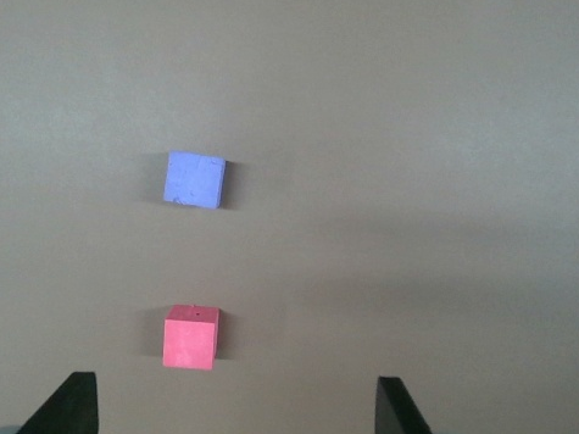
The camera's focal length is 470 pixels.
Input: Point to a pinkish-red cube, then give the depth in mm.
Output: (x=191, y=338), 558mm
Input: What is the Euclidean distance between the point at (x=148, y=96) and the point at (x=218, y=432)?
Output: 452mm.
Input: For this image, determine the depth of the point at (x=37, y=111).
Output: 572mm.
Input: Is there a purple-blue cube in view? Return a boolean.
Output: True
